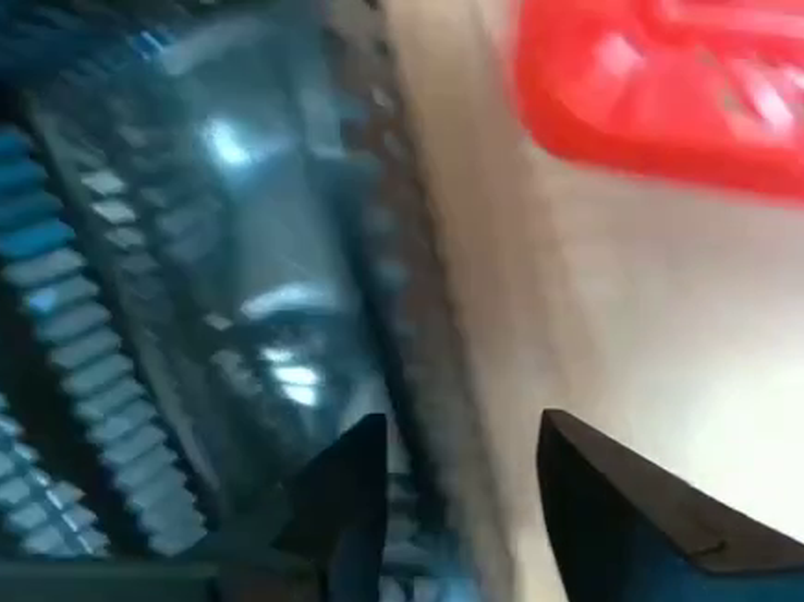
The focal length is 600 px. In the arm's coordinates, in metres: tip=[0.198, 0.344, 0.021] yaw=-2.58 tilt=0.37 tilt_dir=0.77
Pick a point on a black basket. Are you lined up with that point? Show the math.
Black basket: at (141, 277)
Going straight down, the gripper lands at: (496, 379)
Gap right in the picture ≈ -0.085 m
Gap up in the picture ≈ 0.015 m
Picture right, in the arm's axes = (cos(yaw), sin(yaw)) = (cos(-2.58), sin(-2.58)) = (-0.846, -0.533)
Picture up, in the arm's axes = (-sin(yaw), cos(yaw)) = (0.533, -0.846)
Move = gap right × picture right + gap up × picture up = -0.085 × (-0.846, -0.533) + 0.015 × (0.533, -0.846) = (0.080, 0.033) m
New position = tip + move = (0.198, 0.344) + (0.080, 0.033) = (0.278, 0.377) m
Distance to move = √(0.080² + 0.033²) = 0.087 m
Lined up (within 0.02 m)? 0.087 ≥ 0.02, so no
